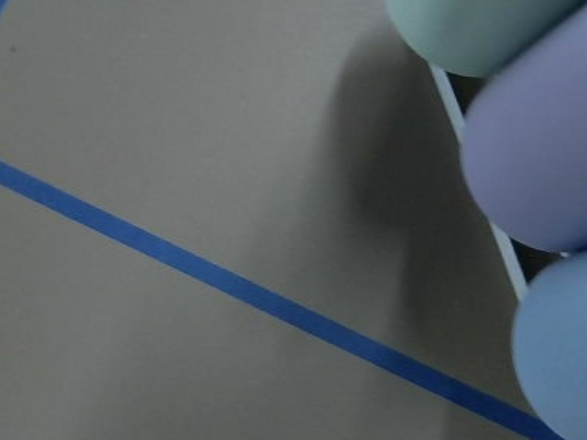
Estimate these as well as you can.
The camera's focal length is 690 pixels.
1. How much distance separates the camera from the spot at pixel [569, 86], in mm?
202
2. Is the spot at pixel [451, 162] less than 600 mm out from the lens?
Yes.
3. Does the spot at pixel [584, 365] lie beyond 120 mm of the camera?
Yes.
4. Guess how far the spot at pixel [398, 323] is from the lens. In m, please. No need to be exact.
0.32
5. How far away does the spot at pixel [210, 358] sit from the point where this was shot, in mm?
318
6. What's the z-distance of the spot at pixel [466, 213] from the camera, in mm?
327
